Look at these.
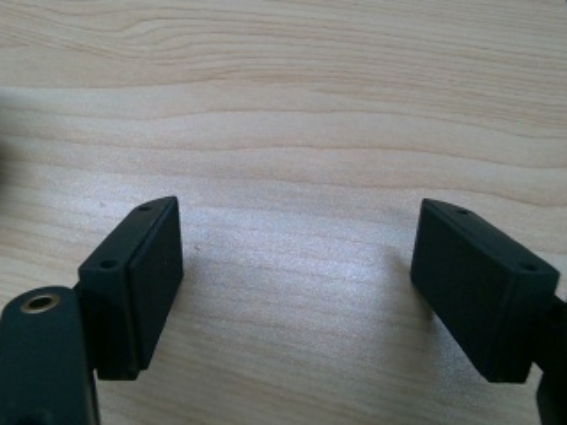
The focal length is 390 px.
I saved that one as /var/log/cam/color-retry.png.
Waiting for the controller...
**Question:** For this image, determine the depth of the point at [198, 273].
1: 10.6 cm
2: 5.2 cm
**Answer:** 1: 10.6 cm

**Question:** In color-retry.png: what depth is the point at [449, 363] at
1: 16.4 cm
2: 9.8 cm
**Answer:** 2: 9.8 cm

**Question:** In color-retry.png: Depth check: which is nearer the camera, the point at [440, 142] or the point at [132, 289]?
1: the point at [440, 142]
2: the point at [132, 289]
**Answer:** 2: the point at [132, 289]

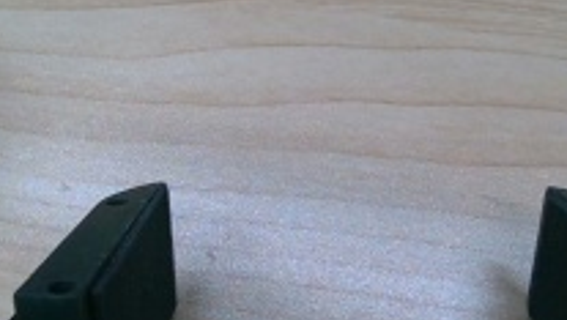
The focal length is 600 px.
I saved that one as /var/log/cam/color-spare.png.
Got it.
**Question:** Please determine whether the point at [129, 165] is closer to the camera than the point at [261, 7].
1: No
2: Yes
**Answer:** 2: Yes

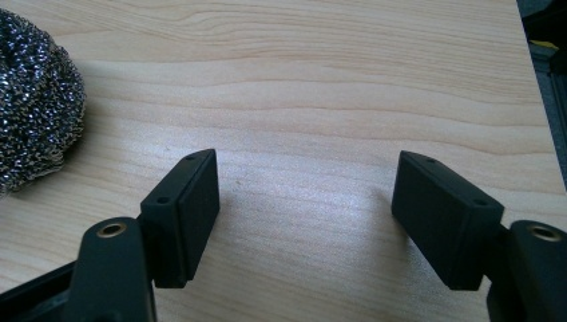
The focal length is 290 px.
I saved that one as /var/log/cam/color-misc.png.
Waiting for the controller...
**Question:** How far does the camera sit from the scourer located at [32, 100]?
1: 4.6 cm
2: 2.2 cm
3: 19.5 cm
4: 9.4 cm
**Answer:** 4: 9.4 cm

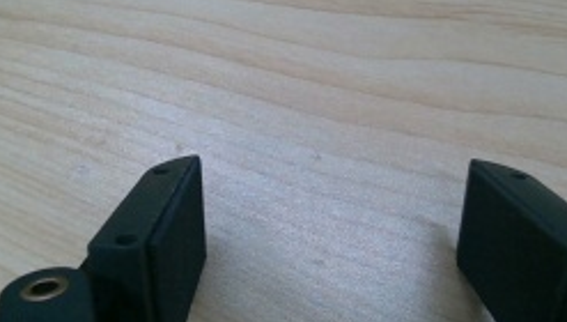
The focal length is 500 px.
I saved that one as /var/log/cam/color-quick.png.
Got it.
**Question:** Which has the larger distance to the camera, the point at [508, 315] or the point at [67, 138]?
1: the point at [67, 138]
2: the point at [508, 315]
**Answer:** 1: the point at [67, 138]

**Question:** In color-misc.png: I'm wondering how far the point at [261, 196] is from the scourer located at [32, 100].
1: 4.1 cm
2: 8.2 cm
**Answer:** 2: 8.2 cm

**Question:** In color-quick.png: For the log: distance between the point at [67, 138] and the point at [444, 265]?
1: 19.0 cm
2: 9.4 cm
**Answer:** 2: 9.4 cm

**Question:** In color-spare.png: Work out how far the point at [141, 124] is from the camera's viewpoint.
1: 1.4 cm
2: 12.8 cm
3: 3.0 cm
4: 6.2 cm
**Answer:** 2: 12.8 cm

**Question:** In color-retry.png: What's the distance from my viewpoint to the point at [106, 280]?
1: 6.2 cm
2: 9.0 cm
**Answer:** 1: 6.2 cm

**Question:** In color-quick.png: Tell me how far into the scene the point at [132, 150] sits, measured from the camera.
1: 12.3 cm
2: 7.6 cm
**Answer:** 1: 12.3 cm

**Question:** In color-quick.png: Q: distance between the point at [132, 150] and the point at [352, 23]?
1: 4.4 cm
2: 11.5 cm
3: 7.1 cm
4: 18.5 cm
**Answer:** 3: 7.1 cm

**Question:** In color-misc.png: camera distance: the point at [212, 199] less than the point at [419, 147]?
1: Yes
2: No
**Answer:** 1: Yes

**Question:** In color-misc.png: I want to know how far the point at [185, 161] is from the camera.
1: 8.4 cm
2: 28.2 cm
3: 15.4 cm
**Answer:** 1: 8.4 cm

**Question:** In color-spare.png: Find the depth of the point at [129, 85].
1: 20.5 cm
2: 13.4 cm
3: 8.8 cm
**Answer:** 2: 13.4 cm

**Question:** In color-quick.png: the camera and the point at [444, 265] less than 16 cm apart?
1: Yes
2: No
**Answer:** 1: Yes

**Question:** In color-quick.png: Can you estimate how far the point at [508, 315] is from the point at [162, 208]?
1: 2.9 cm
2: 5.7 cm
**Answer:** 2: 5.7 cm

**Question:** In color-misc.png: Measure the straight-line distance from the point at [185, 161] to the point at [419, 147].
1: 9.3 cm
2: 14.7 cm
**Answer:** 1: 9.3 cm

